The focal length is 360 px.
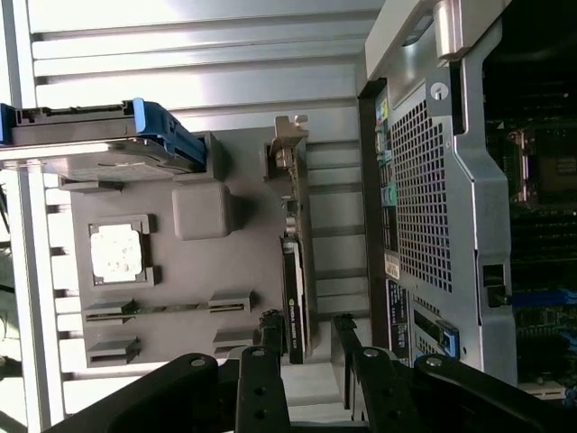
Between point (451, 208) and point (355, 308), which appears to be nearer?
point (451, 208)

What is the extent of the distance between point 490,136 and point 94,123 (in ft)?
1.007

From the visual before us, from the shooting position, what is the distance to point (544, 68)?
0.309 meters

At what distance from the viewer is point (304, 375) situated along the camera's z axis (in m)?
0.333

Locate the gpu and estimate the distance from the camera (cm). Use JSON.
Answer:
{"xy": [294, 271], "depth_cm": 25.0}

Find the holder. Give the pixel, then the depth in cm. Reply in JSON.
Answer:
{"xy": [198, 271], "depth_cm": 32.6}

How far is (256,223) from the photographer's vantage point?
326mm

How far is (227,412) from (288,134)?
0.485ft

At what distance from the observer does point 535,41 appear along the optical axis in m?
0.278

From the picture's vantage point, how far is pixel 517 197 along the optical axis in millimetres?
311

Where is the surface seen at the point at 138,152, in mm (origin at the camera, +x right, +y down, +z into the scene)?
(-80, -37, 191)

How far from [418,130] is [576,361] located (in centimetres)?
27.3

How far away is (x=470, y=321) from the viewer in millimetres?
171

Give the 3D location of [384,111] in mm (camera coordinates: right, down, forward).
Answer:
(79, -89, 287)

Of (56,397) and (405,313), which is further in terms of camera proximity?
(56,397)

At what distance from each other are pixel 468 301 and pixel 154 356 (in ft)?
0.905

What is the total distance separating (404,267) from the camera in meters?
0.265

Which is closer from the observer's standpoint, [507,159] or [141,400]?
[141,400]

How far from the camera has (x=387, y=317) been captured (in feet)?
1.035
